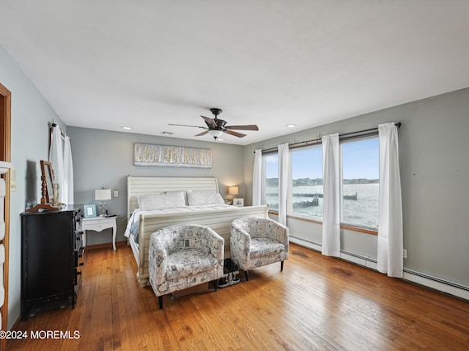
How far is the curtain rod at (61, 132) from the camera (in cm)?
309.6
